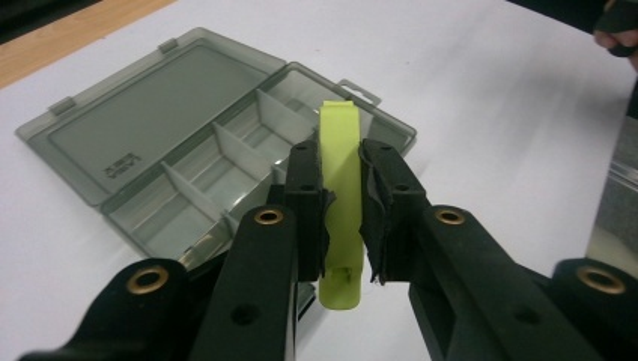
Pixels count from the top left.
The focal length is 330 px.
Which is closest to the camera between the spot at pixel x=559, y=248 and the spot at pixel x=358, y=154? the spot at pixel x=358, y=154
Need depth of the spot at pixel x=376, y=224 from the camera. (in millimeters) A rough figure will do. 84 mm
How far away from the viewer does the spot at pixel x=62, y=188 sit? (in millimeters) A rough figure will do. 255 mm
